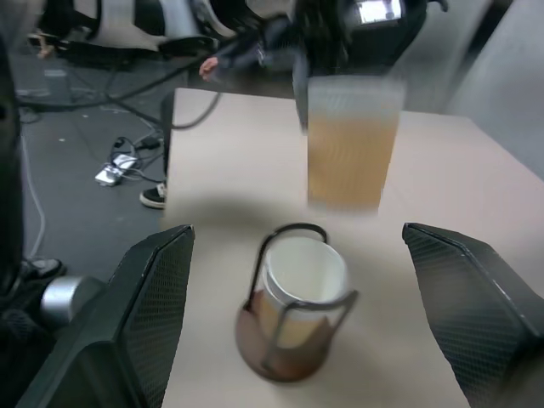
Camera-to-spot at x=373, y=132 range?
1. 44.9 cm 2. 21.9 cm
2
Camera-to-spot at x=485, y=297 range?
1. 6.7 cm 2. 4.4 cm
1
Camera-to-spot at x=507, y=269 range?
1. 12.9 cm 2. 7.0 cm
2
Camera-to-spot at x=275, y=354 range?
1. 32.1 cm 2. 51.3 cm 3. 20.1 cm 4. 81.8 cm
1
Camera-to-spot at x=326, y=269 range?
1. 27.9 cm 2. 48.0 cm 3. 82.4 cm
1
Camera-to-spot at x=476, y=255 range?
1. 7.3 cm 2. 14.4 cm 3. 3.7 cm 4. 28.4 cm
1
